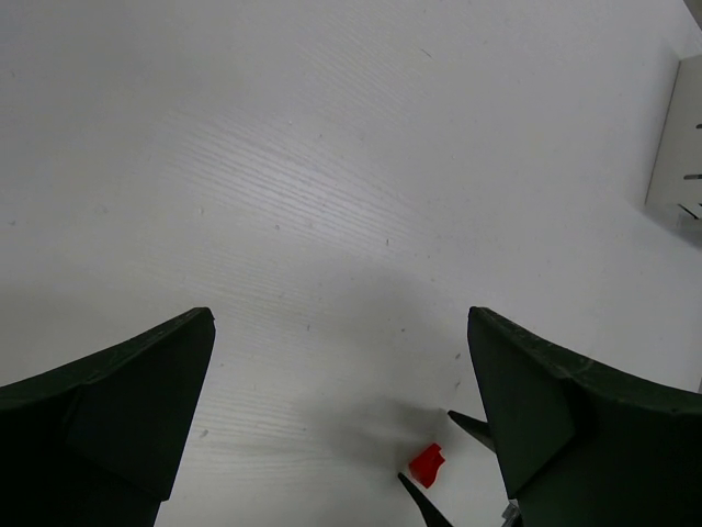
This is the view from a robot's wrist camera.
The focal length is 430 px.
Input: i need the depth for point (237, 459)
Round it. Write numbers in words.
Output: twenty-nine centimetres
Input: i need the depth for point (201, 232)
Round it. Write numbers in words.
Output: twenty-six centimetres
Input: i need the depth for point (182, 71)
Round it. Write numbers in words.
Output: twenty-four centimetres
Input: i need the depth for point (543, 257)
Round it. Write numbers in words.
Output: forty-three centimetres
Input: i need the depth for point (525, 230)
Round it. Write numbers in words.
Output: forty-one centimetres
